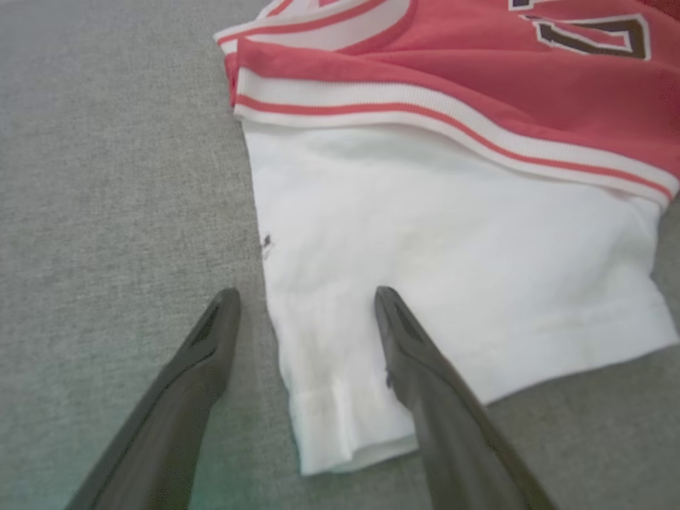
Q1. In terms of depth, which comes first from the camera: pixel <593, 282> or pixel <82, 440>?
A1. Pretty sure it's pixel <82, 440>.

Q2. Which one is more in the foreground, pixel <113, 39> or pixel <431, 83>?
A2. It's pixel <431, 83>.

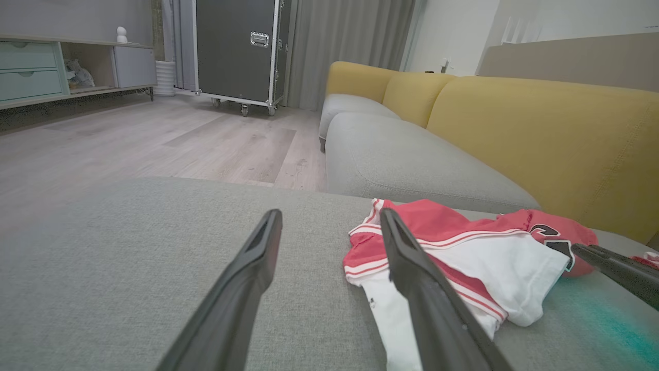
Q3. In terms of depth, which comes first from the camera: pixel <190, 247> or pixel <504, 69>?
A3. Pretty sure it's pixel <190, 247>.

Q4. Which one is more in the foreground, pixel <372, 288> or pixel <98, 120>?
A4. It's pixel <372, 288>.

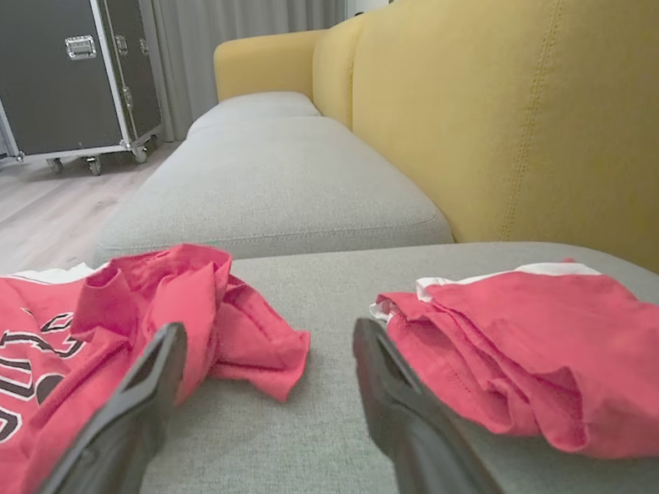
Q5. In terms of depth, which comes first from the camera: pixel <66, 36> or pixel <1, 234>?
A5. Pretty sure it's pixel <1, 234>.

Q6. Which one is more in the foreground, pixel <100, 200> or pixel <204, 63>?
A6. It's pixel <100, 200>.

